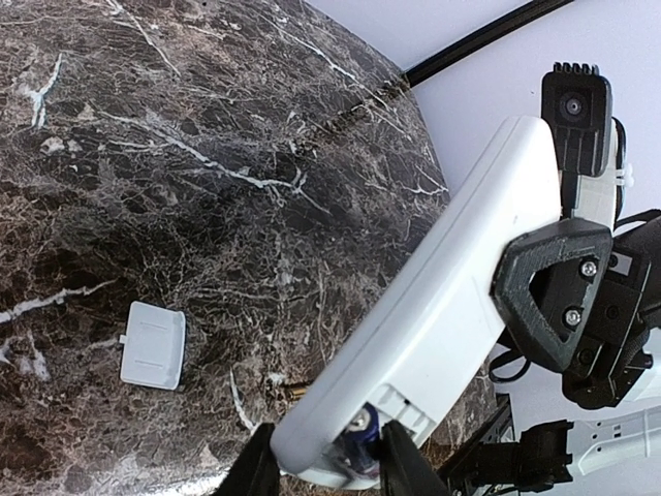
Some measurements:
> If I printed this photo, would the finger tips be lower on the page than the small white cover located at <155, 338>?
Yes
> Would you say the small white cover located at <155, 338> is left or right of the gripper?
Left
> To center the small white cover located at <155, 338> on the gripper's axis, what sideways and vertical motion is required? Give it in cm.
Left: 10.3 centimeters, down: 4.1 centimeters
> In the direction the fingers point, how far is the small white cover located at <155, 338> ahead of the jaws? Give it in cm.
About 9.2 centimeters
